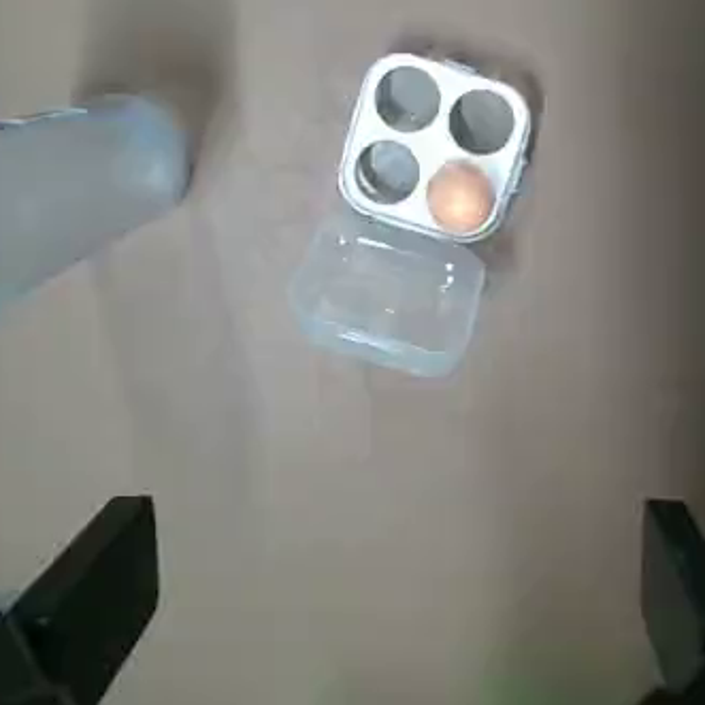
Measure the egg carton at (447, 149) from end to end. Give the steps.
Actual size ≈ 10.9 cm
Endpoints: (350, 123), (520, 170)
Size in pixels = √((520 - 350)² + (170 - 123)²) = 176 px
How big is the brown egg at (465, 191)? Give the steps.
Actual size ≈ 4.1 cm
Endpoints: (436, 221), (484, 173)
Size in pixels = √((484 - 436)² + (221 - 173)²) = 68 px
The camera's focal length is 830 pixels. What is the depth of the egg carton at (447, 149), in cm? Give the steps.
Distance from the camera = focal length · actual size / size in pixels = 830 · 10.9 / 176 = 51.4 cm
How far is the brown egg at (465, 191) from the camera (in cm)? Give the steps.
Distance from the camera = focal length · actual size / size in pixels = 830 · 4.1 / 68 = 50.0 cm
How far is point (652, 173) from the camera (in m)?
0.53
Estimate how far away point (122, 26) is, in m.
0.53
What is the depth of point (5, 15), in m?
0.53
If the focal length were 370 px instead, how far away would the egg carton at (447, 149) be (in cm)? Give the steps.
Distance from the camera = focal length · actual size / size in pixels = 370 · 10.9 / 176 = 22.9 cm
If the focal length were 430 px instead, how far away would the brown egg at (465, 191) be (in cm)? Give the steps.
Distance from the camera = focal length · actual size / size in pixels = 430 · 4.1 / 68 = 25.9 cm
